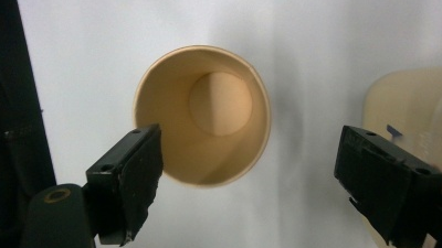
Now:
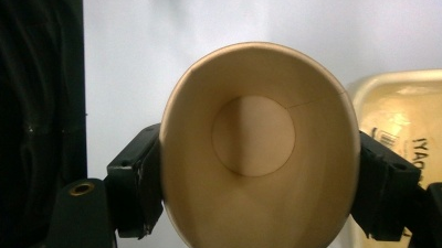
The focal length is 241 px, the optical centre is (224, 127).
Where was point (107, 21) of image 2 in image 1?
out of view
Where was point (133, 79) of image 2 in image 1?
[96, 53]
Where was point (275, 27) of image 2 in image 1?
out of view
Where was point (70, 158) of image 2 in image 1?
[27, 170]
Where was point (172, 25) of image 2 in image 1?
out of view
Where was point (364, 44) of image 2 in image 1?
out of view
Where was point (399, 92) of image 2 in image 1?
out of view
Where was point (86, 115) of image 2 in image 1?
[42, 111]
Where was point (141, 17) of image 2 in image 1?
out of view
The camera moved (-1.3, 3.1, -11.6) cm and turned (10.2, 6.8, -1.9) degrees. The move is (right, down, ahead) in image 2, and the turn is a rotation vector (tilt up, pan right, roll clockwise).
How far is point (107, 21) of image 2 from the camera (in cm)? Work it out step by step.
Same point in image 1: out of view, so can't triangulate
Estimated depth ≈ 31.3 cm
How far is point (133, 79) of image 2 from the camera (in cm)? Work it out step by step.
Same point in image 1: (96, 53)
Lens distortion: small
Corrected for the turn = (96, 53) rotated by (-10.2, -6.8, 1.9) degrees = (65, 90)
Shift in x = 65 − 133 = -68 px
Pixels from centre = 65 − 224 = -159 px
Depth = (focal length × move right − pixels from centre × move ahead) / shift = (241 × (-1.3) − (-159) × (-11.6)) / (-68) = (-313.3 − 1844.4) / (-68) = -2157.7 / (-68) = 31.7 cm
